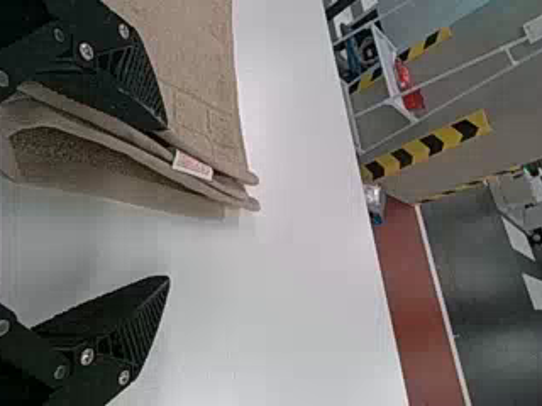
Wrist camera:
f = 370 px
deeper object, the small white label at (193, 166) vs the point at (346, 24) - The point at (346, 24).
